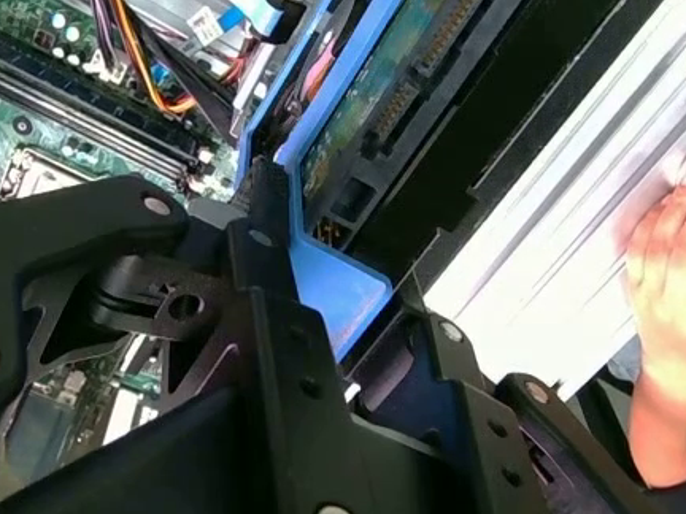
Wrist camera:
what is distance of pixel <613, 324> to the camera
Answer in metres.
approx. 0.509 meters
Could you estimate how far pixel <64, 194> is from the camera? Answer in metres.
approx. 0.094 meters
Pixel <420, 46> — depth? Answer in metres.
approx. 0.122 meters
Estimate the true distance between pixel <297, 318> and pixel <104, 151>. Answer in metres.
approx. 0.329 meters
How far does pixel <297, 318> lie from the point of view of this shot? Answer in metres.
approx. 0.093 meters
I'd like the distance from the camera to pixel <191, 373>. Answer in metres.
approx. 0.102 meters
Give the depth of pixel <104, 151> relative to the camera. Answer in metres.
approx. 0.380 meters
